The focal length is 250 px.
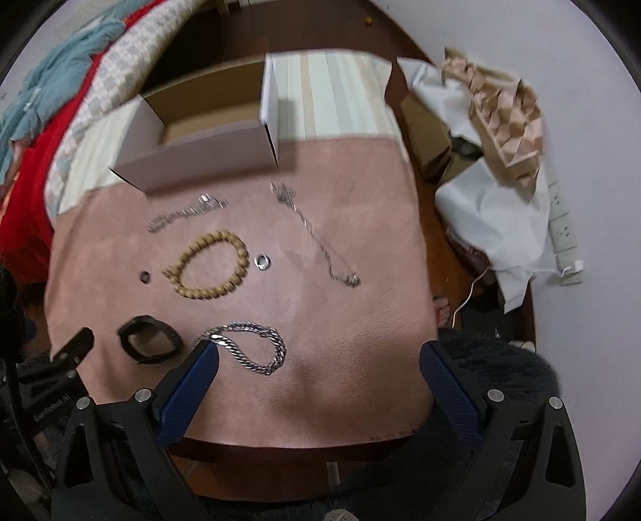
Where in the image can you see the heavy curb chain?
(257, 349)

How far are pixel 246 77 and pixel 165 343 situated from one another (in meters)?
0.320

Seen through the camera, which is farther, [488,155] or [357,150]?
[488,155]

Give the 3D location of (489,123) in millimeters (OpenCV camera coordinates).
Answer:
(498, -431, 489)

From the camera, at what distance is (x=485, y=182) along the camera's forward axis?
1.698 ft

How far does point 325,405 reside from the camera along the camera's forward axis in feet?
0.678

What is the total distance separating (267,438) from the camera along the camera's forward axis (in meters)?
0.201

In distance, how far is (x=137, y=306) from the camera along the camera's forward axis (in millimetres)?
224

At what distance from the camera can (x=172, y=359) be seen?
0.214 meters

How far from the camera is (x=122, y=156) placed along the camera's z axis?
0.626 feet

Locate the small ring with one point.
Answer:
[263,263]

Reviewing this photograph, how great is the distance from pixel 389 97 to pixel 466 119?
0.401 m

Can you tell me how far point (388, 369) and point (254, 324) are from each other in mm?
132

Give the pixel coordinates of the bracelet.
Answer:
[208,267]

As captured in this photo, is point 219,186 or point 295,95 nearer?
point 219,186

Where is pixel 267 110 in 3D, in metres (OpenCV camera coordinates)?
(-0.045, -0.144, 0.183)

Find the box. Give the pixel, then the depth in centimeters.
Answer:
(200,156), 20.9 centimeters

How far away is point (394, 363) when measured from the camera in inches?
8.36

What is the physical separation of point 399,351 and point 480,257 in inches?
18.56

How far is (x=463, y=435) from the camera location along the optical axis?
0.060 metres

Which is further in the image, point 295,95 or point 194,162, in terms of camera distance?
point 295,95
